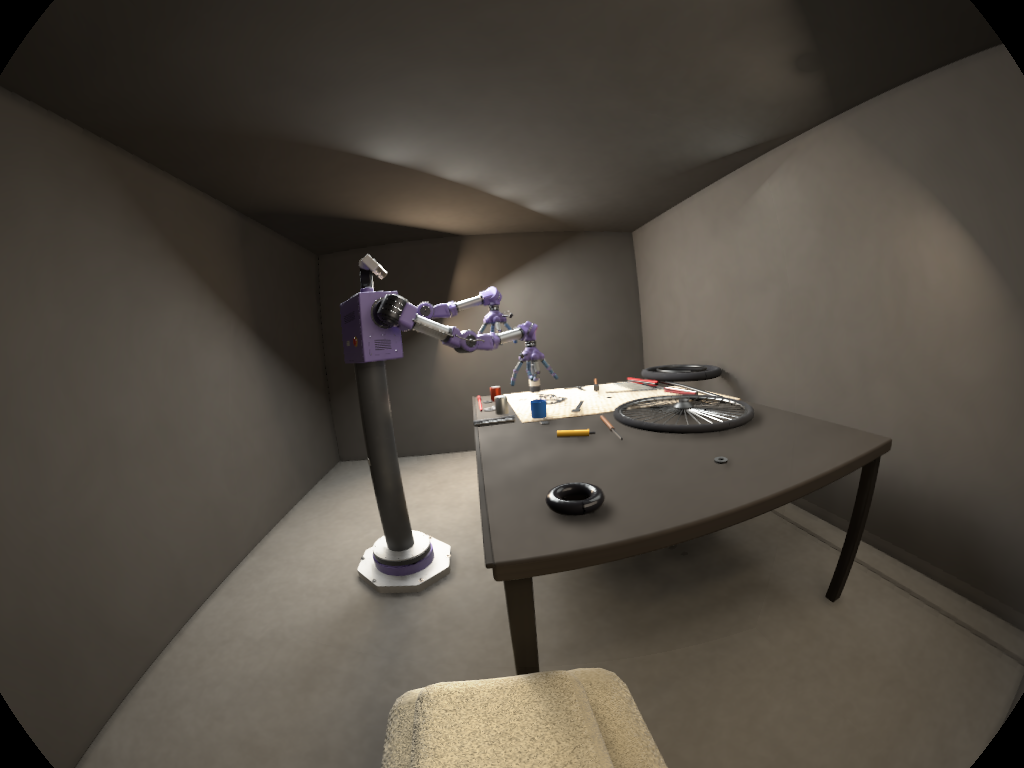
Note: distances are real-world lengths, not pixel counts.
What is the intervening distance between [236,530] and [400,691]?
4.956 feet

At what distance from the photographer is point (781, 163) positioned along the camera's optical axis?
1476 millimetres

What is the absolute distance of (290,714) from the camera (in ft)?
2.274

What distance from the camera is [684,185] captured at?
7.527ft

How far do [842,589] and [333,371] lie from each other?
434.4 cm

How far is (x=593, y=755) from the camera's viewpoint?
397 millimetres

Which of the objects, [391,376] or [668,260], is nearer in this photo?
[668,260]

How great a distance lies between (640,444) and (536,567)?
29.41 inches

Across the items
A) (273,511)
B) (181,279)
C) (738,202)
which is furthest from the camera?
(273,511)

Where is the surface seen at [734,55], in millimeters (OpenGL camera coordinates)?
(895, 1321, -811)

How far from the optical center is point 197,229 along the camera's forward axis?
140.9 centimetres

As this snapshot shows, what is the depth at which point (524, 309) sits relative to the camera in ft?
12.086

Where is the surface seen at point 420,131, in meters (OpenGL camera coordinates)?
(-0.468, 1.291, -1.489)

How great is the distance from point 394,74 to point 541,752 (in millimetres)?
2068

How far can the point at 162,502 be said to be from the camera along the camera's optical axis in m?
1.075

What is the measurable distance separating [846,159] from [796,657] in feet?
7.441

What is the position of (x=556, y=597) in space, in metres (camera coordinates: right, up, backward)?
(0.201, -0.966, -1.427)

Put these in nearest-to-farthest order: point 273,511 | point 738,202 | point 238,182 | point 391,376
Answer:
point 238,182
point 738,202
point 273,511
point 391,376

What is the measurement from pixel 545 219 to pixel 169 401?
3294 millimetres

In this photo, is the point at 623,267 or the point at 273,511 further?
the point at 623,267

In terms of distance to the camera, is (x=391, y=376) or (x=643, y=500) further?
(x=391, y=376)

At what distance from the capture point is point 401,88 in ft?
3.635

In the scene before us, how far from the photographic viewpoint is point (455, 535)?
2.066 metres
